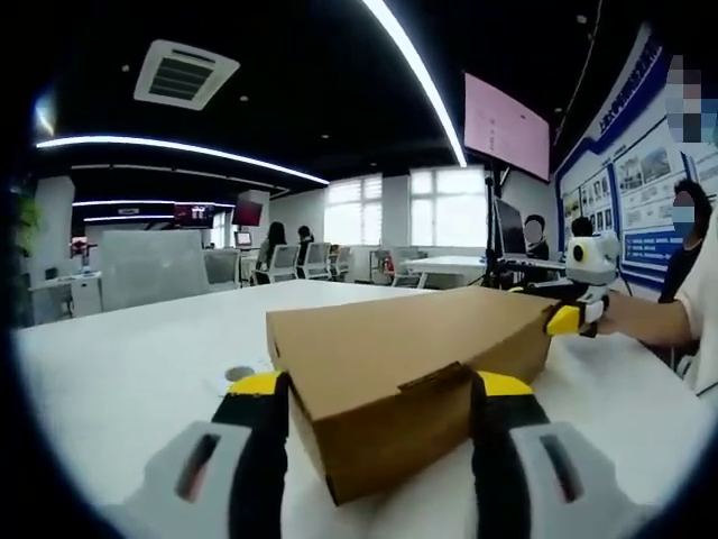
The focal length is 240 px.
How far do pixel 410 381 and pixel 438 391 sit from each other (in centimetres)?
2.2

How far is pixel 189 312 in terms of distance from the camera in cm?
46.0

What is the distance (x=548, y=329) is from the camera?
0.643 feet

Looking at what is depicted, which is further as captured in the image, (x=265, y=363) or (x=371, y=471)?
(x=265, y=363)

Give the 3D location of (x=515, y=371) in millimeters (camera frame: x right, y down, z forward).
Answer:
(126, 89, 174)

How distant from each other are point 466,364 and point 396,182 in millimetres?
5430

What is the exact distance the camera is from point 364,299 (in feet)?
2.30

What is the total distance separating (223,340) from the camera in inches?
13.19

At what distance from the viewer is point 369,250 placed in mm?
5108

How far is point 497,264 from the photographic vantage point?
2.718 feet

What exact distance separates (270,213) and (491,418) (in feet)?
23.12

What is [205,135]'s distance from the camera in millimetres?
2317

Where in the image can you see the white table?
(135, 359)

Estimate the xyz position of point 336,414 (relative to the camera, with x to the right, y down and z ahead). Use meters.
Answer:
(-0.016, 0.055, 0.080)

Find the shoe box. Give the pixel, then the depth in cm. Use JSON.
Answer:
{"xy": [410, 376], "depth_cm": 10.9}

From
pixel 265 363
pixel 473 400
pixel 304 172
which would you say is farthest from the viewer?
pixel 304 172

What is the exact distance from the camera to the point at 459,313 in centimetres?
22.3

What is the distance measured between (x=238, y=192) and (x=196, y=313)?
5835 mm

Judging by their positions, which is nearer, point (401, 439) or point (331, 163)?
point (401, 439)
